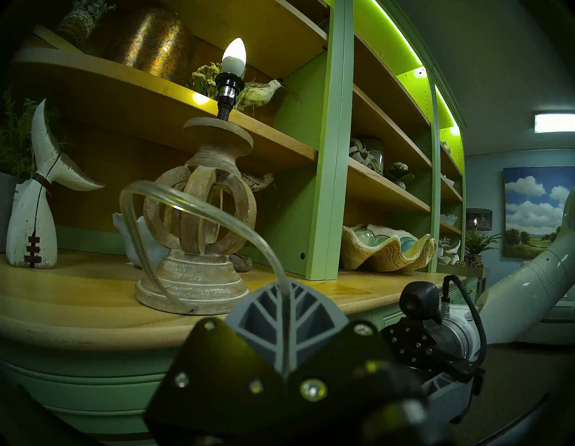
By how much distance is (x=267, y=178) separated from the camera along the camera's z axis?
0.576m

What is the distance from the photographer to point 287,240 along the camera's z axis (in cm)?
60.9

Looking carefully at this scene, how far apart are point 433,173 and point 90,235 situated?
4.893ft

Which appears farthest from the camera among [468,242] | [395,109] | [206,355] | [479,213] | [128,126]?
[479,213]

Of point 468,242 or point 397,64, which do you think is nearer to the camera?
point 397,64

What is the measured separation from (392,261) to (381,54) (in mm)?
1275

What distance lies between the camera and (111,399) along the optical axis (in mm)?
151

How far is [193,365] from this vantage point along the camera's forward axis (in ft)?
0.199

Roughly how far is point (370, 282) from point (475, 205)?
329.2cm

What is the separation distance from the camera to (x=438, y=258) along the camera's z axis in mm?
1347

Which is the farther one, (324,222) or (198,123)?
(324,222)

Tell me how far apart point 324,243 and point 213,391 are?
19.55 inches

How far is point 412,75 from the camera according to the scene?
1.293 meters

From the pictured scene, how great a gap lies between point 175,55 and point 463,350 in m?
0.726

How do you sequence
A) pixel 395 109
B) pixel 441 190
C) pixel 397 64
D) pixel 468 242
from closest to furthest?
pixel 395 109 → pixel 397 64 → pixel 441 190 → pixel 468 242

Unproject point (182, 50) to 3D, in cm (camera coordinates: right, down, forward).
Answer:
(-24.3, -40.2, 43.5)

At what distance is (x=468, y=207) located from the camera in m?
2.804

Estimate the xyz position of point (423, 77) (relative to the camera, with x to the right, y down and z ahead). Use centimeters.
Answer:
(89.2, -96.1, 123.8)

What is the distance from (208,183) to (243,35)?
61.3 cm

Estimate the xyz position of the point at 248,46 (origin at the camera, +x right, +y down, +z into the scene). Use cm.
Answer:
(-12.1, -55.6, 61.3)

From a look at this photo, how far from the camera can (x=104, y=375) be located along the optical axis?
151 millimetres

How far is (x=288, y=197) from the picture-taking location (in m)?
0.625

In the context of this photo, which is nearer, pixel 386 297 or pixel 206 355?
pixel 206 355
